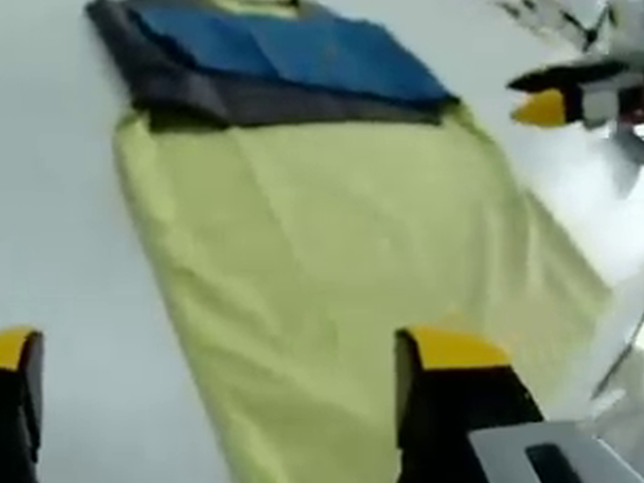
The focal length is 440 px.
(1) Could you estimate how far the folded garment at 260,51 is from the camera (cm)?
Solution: 34.4 centimetres.
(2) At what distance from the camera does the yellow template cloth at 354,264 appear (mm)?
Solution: 258 millimetres.
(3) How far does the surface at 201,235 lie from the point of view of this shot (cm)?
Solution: 22.1 centimetres.
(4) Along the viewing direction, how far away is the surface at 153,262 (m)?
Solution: 0.200 metres.
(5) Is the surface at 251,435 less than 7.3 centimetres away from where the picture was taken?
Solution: No.
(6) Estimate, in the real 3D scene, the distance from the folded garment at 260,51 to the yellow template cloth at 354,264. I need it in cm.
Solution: 20.3 centimetres.
